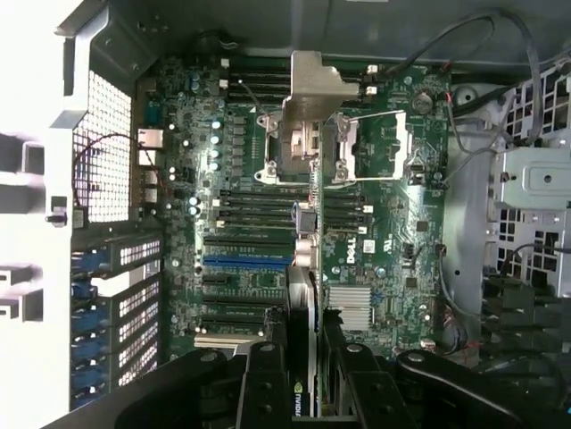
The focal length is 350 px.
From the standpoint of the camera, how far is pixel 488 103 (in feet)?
1.216

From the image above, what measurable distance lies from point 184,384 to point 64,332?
16.9cm

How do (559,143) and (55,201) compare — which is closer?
(55,201)

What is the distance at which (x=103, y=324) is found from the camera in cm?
25.4

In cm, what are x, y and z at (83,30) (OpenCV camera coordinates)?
(-12.9, -12.0, 22.2)

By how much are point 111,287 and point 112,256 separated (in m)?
0.026

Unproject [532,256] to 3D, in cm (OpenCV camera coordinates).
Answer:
(22.4, 3.4, 31.5)

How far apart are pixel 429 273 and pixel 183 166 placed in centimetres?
27.4

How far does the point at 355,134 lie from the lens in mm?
341

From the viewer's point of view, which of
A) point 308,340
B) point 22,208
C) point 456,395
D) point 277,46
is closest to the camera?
point 456,395

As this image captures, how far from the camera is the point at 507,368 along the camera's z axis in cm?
28.2

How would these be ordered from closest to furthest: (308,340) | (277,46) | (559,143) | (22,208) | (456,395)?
(456,395)
(308,340)
(559,143)
(277,46)
(22,208)

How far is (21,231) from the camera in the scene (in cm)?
37.7

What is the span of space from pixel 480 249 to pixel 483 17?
0.225 m

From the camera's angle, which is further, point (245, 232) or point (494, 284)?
point (245, 232)

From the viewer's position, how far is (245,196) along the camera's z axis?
1.166 feet

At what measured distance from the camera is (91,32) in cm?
22.2

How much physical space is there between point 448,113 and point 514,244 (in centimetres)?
14.5

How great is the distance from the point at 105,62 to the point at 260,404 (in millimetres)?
272

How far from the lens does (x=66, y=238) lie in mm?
212

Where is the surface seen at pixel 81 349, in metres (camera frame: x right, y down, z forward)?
(-0.140, 0.089, 0.239)

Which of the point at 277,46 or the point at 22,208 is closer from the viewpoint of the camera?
the point at 277,46

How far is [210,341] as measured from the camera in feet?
1.153
